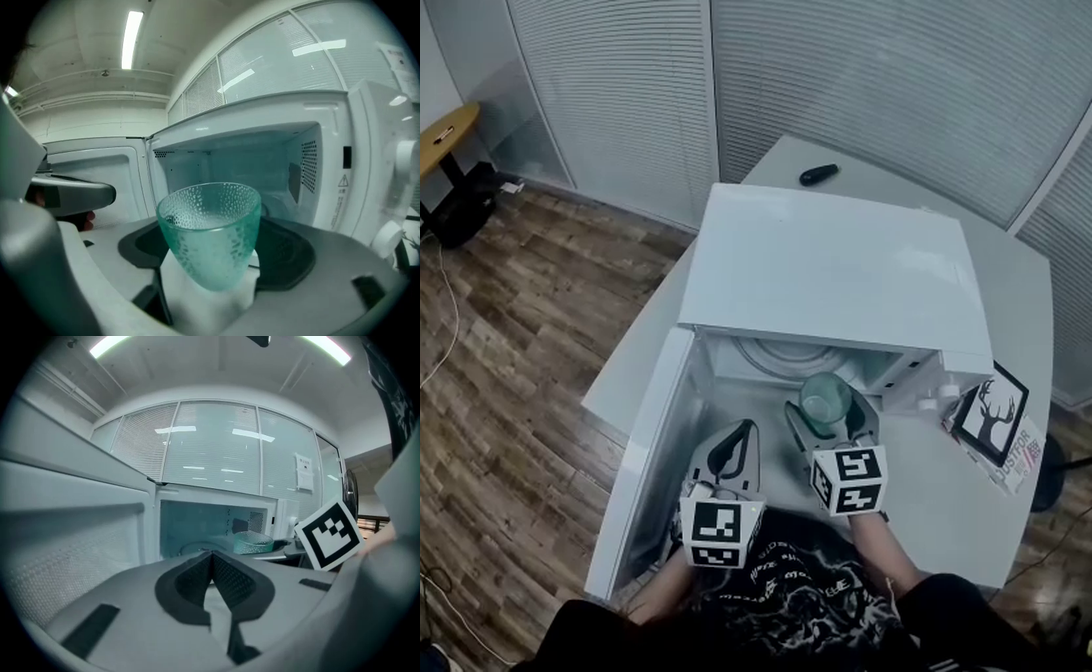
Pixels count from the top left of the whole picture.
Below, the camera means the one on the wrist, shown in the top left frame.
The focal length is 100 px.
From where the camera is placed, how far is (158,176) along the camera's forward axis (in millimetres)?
223

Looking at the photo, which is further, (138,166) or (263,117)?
(138,166)

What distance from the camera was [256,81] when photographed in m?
0.700

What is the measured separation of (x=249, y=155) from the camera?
0.352 meters

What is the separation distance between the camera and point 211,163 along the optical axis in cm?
43.2

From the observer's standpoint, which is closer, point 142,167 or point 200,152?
point 142,167

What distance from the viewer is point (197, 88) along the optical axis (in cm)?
139.1

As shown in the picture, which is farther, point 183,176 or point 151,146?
point 183,176

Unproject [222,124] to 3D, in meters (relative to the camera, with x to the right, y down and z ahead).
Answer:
(0.014, -0.053, 0.118)

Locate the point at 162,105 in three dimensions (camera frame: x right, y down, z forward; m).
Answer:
(-1.457, -1.903, 2.662)

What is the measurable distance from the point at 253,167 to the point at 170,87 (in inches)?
125.86

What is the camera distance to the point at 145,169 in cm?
20.2

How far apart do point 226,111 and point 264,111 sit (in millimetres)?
44

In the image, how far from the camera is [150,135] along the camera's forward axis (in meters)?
0.203

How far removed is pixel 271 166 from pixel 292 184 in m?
0.138

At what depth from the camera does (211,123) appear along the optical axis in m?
0.125

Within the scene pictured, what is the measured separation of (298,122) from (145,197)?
287 mm

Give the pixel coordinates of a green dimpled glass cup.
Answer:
(210, 232)
